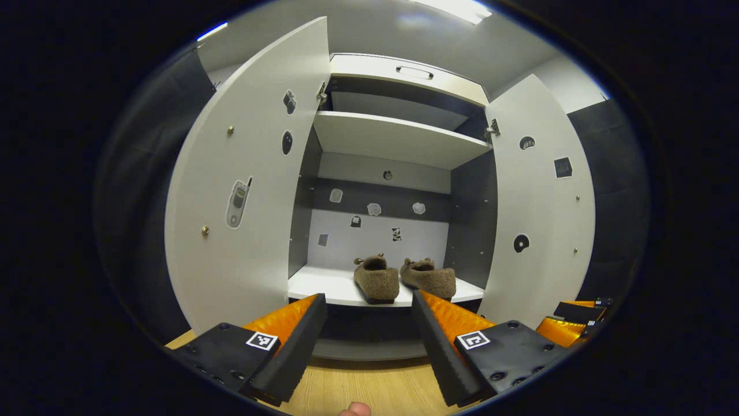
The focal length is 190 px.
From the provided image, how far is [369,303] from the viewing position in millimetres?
348

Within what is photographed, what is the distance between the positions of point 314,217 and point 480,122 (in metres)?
0.67

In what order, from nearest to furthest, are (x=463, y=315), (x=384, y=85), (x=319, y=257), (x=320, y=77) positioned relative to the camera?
(x=463, y=315) < (x=320, y=77) < (x=384, y=85) < (x=319, y=257)

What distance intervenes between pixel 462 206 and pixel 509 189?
240 mm

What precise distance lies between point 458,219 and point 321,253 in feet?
1.64

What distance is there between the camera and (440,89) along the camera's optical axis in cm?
36.9

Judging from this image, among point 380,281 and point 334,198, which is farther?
point 334,198

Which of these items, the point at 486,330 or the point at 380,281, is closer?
the point at 486,330

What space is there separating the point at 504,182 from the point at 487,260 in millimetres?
246

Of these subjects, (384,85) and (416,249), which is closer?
(384,85)

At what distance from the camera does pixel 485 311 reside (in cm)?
34.6

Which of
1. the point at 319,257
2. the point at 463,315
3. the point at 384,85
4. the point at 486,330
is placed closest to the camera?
the point at 486,330

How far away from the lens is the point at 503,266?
1.116 feet

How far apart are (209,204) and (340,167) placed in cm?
53.1

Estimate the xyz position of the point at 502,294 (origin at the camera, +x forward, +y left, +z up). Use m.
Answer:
(0.309, -0.318, -0.226)

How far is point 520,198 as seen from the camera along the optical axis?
314mm

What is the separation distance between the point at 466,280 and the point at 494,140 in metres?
0.49

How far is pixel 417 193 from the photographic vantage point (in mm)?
636

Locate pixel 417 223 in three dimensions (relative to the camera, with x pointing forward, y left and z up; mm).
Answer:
(636, -174, -54)

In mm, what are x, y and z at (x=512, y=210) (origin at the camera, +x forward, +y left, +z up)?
(337, -338, 1)

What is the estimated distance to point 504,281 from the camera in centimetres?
31.7

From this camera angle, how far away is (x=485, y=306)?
35.5 cm

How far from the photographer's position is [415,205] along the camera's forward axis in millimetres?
637
